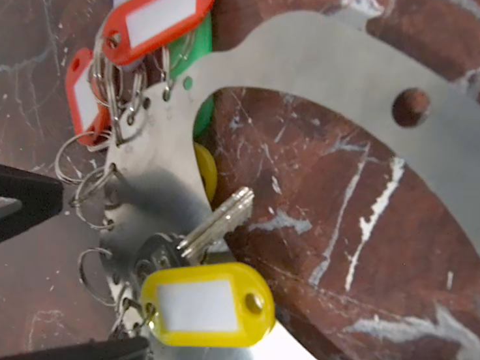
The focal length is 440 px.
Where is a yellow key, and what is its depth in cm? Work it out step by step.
Pixel: (211, 302)
Edge pixels: (204, 266), (211, 346)
Size in pixels = √((211 − 204)² + (346 − 266)²) = 80 px
Real size ≈ 2.2 cm
Distance = focal length × real size ÷ size in pixels = 440 × 2.2 ÷ 80 = 12.1 cm
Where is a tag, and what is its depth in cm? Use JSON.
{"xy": [159, 14], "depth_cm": 15.7}
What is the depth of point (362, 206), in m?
0.12
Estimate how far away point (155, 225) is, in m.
0.15
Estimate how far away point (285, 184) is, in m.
0.13
